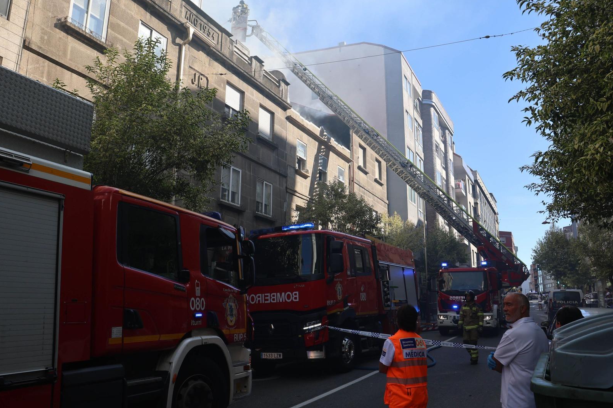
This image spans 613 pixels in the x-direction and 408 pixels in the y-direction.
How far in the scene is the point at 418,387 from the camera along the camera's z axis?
14.3 feet

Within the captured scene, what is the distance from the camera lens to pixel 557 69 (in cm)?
950

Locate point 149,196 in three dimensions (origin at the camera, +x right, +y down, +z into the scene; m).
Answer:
(-3.30, -0.17, 11.01)

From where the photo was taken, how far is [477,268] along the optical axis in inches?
790

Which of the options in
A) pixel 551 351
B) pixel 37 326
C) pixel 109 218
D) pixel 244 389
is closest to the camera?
pixel 551 351

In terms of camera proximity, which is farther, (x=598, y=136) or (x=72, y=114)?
(x=598, y=136)

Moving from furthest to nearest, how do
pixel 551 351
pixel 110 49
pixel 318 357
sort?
pixel 110 49, pixel 318 357, pixel 551 351

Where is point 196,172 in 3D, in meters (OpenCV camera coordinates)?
(-2.30, -0.66, 11.00)

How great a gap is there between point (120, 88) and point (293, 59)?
80.8ft

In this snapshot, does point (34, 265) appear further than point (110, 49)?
No

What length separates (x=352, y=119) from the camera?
30.9 m

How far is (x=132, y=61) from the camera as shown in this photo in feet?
35.5

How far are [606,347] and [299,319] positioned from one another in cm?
716

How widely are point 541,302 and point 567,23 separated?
58419 millimetres

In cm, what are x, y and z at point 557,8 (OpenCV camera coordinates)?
(471, -368, 971)

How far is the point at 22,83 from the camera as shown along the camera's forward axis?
453 centimetres

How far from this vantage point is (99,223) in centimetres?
517

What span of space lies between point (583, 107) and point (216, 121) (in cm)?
777

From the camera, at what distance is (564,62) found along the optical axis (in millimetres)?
9449

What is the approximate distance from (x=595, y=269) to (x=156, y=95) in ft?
119

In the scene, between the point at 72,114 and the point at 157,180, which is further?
the point at 157,180

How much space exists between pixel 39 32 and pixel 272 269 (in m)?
8.13

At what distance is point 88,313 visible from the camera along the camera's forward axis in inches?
189
